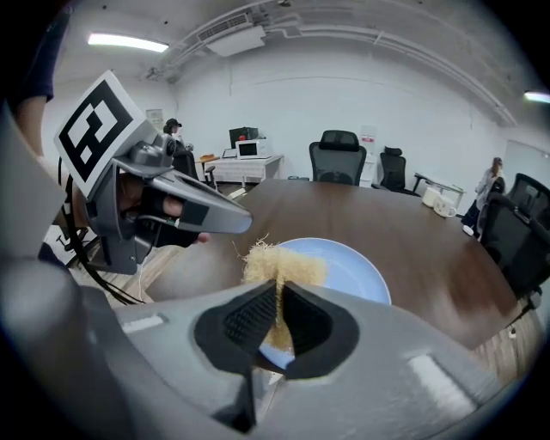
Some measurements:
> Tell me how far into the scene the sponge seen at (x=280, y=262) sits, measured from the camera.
12.5 centimeters
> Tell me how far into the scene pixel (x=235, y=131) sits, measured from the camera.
207.8 centimeters
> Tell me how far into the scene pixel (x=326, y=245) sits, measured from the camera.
28.7 centimeters
